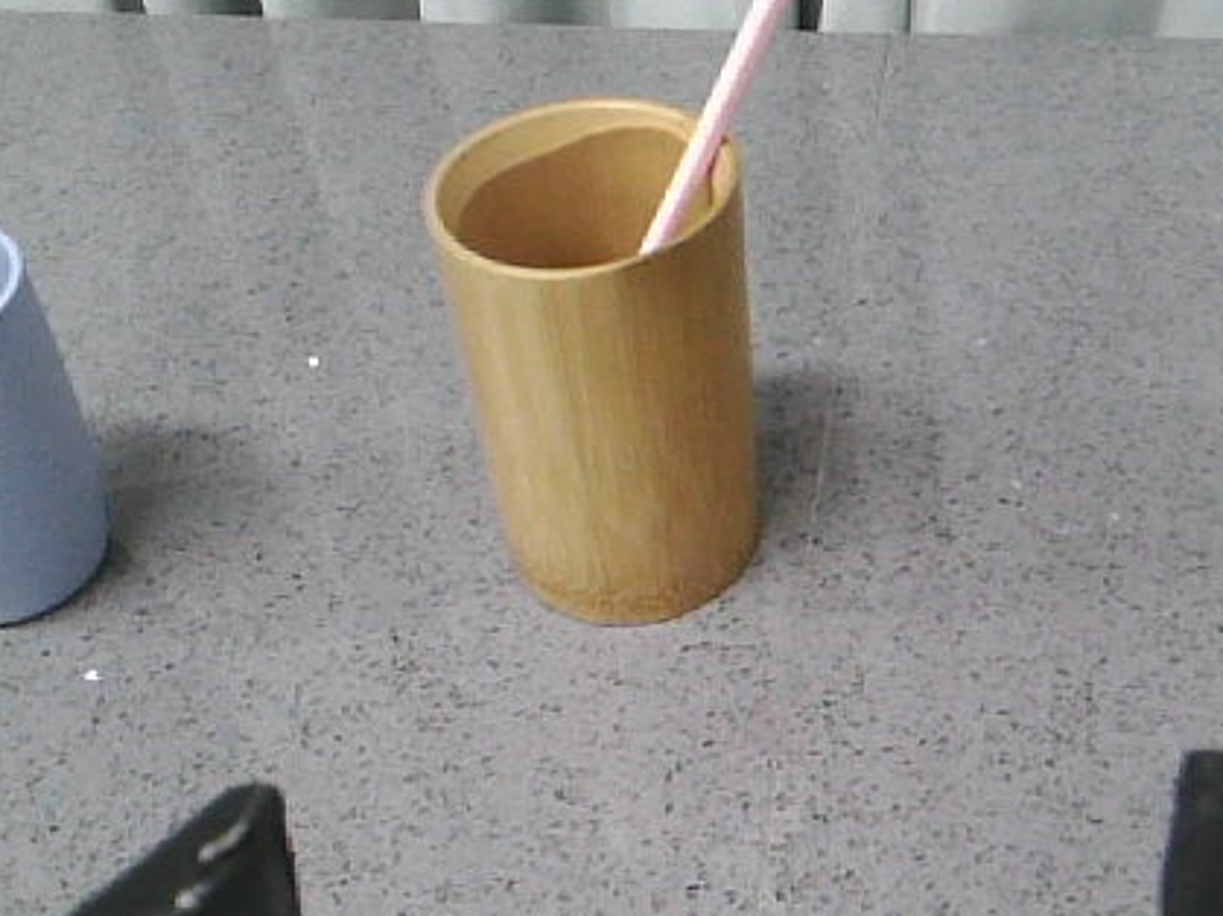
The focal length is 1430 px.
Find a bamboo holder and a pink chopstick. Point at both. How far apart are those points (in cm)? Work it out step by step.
Bamboo holder: pixel (602, 348), depth ≈ 34.4 cm
Pink chopstick: pixel (766, 18), depth ≈ 34.9 cm
Gap in the image plane ≈ 8.9 cm
Depth gap = 34.9 - 34.4 = 0.5 cm
Straight-line distance = sqrt(gap in the image plane^2 + depth gap^2) = sqrt(8.9^2 + 0.5^2) = 8.9 cm
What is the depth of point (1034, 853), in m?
0.365
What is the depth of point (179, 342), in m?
0.537
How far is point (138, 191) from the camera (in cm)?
61.3
